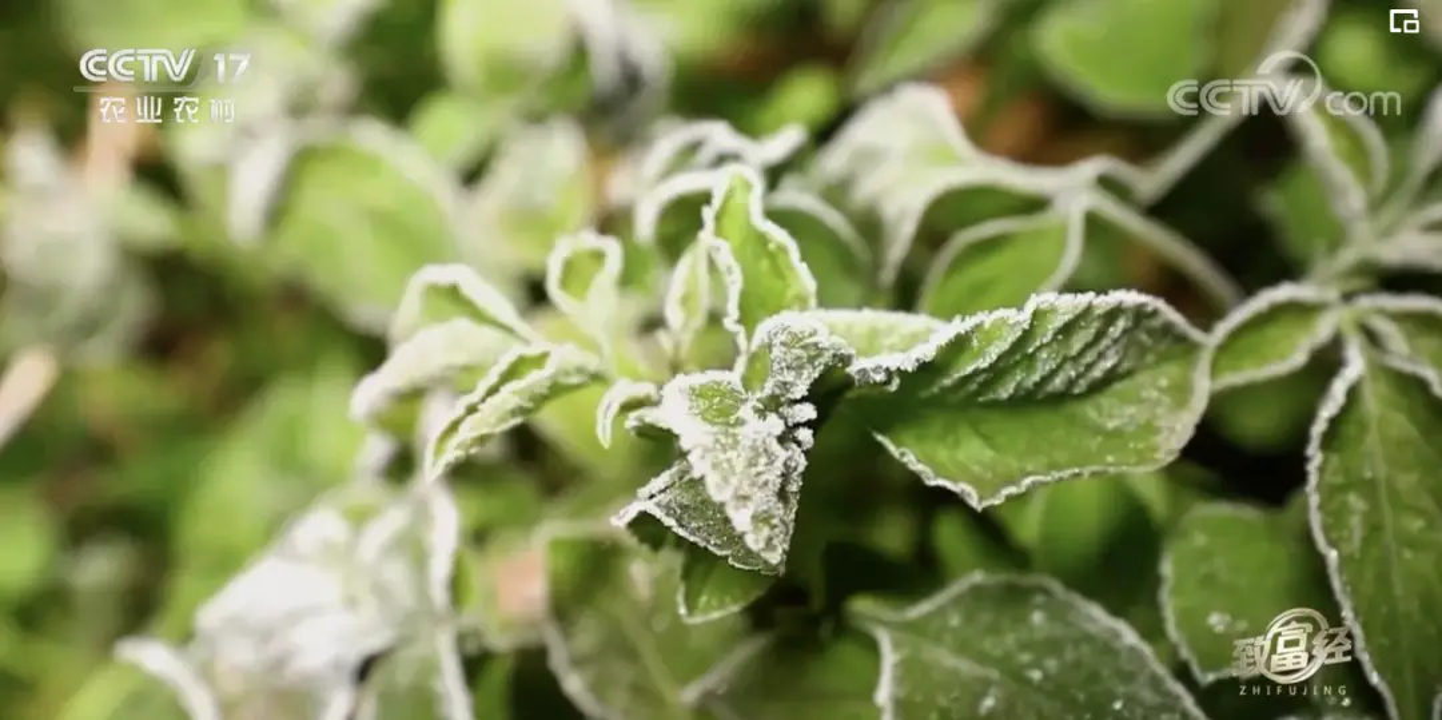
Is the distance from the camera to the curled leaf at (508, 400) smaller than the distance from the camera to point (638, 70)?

Yes

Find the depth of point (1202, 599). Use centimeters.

26.1 cm

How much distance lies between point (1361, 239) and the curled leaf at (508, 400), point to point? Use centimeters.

12.1 cm

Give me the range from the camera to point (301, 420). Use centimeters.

34.2 cm

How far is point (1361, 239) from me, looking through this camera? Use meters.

0.280 m

